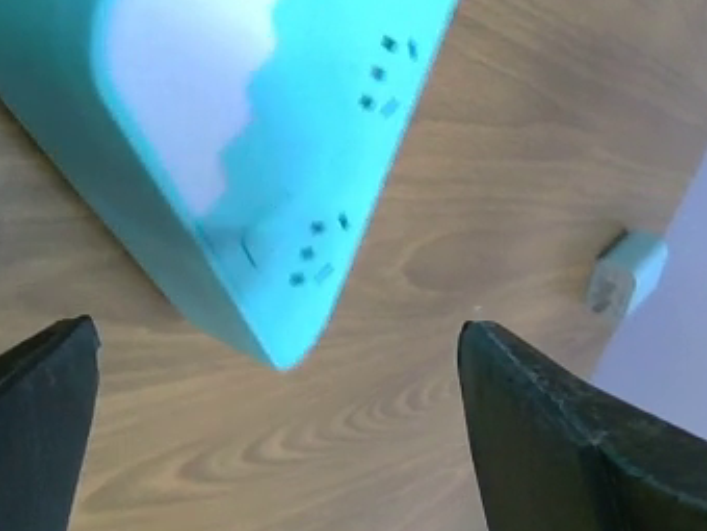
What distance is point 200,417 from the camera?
0.243 m

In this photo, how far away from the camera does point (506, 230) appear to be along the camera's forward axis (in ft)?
1.190

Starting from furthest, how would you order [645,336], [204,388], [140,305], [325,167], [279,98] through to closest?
[645,336] → [204,388] → [140,305] → [325,167] → [279,98]

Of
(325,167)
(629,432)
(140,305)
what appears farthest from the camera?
(140,305)

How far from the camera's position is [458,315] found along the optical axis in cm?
36.5

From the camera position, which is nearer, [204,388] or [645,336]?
[204,388]

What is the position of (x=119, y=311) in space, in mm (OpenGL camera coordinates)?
(-56, -11, -193)

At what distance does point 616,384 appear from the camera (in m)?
0.661

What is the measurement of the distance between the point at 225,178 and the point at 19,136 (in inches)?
1.77

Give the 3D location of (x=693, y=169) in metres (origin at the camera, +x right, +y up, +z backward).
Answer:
(0.238, 0.067, -0.581)

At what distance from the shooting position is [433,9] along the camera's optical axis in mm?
175

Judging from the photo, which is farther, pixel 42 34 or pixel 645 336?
pixel 645 336

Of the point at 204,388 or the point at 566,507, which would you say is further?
the point at 204,388

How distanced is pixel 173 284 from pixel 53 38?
8.5cm

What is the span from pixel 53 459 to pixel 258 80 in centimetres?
6.8

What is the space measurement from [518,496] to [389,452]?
0.878 feet

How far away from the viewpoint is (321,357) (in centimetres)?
28.3

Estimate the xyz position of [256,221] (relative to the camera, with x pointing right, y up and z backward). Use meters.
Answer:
(-0.018, 0.008, -0.152)

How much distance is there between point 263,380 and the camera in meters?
0.260

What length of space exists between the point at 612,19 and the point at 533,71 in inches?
2.43

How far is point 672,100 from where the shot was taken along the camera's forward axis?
46.5 centimetres

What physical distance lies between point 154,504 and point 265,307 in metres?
0.106

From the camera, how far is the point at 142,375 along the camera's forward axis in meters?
0.212
